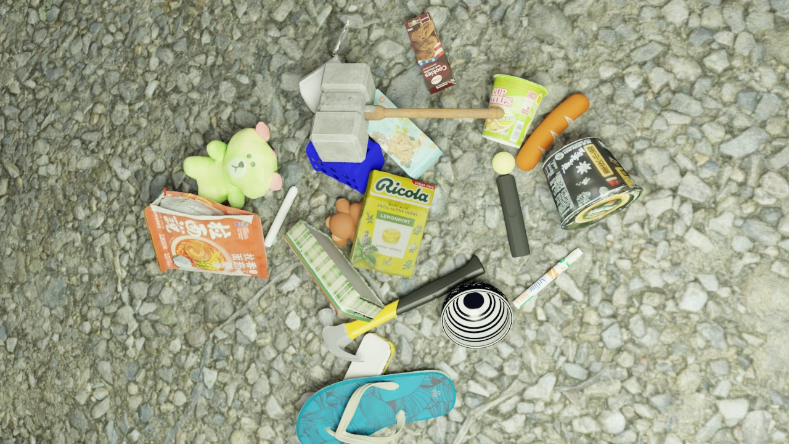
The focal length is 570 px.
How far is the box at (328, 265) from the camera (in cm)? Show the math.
Edges: (295, 224), (370, 321)
Real size ≈ 22.1 cm
Size in pixels = √((370 - 295)² + (321 - 224)²) = 123 px
Distance = focal length · real size / size in pixels = 570 · 22.1 / 123 = 102.4 cm
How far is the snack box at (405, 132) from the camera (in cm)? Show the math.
Edges: (375, 91), (441, 155)
Real size ≈ 17.4 cm
Size in pixels = √((441 - 375)² + (155 - 91)²) = 92 px
Distance = focal length · real size / size in pixels = 570 · 17.4 / 92 = 107.8 cm
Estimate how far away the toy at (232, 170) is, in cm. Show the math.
Edges: (182, 169), (270, 134)
Real size ≈ 18.7 cm
Size in pixels = √((270 - 182)² + (169 - 134)²) = 95 px
Distance = focal length · real size / size in pixels = 570 · 18.7 / 95 = 112.2 cm
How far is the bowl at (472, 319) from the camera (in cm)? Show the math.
Edges: (441, 315), (513, 315)
Real size ≈ 12.4 cm
Size in pixels = 513 - 441 = 72 px
Distance = focal length · real size / size in pixels = 570 · 12.4 / 72 = 98.2 cm
